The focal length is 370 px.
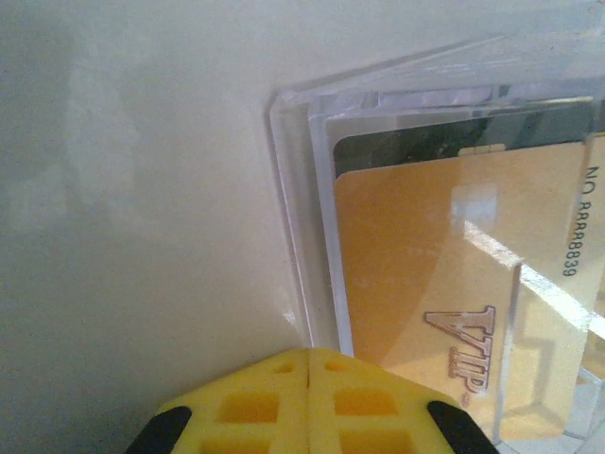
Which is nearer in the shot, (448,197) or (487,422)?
(448,197)

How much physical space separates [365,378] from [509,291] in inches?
1.45

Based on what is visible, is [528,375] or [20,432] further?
[528,375]

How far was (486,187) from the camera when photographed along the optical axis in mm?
70

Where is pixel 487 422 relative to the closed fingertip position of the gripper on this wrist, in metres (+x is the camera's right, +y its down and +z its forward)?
(0.046, 0.016, 0.001)

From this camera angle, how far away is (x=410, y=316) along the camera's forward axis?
0.081 meters

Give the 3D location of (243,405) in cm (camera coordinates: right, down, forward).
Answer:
(-1.1, 3.3, 6.9)

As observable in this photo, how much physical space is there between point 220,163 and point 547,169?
0.060m

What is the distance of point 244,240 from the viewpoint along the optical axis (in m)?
0.071

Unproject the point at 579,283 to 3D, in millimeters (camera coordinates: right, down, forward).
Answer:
(59, 12, 79)

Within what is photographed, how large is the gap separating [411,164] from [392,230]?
13 mm

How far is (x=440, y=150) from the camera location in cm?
6.7

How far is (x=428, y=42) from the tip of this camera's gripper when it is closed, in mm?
88

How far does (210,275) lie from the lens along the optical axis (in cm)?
6.8

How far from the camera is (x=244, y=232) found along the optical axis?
71 mm

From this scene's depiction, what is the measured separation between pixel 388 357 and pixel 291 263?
0.032 meters

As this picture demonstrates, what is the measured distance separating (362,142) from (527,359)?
6.7cm

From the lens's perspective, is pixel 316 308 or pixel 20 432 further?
pixel 316 308

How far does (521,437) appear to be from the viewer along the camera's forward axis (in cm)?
9.9

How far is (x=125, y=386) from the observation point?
6.2 centimetres

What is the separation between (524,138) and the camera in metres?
0.067

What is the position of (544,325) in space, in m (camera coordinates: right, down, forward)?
(0.055, 0.023, 0.084)

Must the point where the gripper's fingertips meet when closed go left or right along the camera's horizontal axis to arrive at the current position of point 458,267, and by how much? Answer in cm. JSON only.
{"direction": "right", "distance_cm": 3.0}

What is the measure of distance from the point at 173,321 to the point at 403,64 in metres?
0.063
